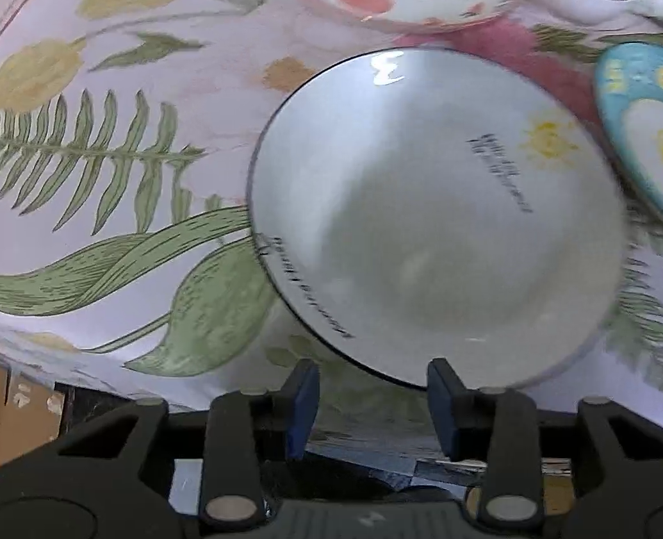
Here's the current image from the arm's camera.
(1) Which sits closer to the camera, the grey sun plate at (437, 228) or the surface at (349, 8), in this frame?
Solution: Of the grey sun plate at (437, 228) and the surface at (349, 8), the lower depth value goes to the grey sun plate at (437, 228).
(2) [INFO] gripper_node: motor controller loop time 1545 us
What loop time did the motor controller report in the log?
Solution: The log reports a motor controller loop time of 1545 us.
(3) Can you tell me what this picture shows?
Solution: A black gripper is at the edge of a table with a leafy, floral cloth, facing a round pale plate with a dark rim, with parts of other decorated dishes nearby.
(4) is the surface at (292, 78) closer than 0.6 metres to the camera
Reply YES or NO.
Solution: YES.
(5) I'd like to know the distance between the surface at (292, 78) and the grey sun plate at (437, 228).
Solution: The vector from the surface at (292, 78) to the grey sun plate at (437, 228) has a length of 0.139 metres.
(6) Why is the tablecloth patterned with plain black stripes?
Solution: It isn't; it has leaves and flowers.
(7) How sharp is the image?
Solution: Somewhat soft and blurry
